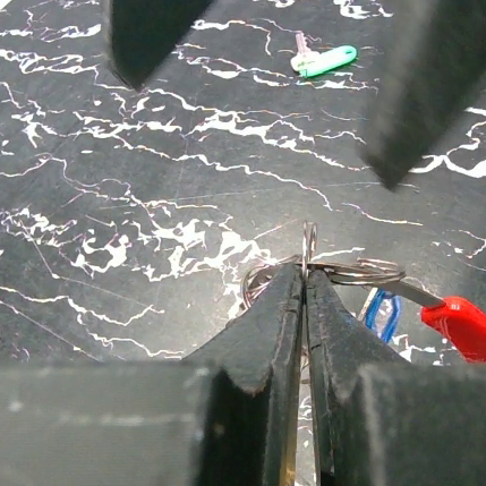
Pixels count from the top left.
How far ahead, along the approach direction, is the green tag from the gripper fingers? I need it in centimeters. Around 27.2 centimeters.
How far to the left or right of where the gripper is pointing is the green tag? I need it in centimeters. 2.2 centimeters to the right.
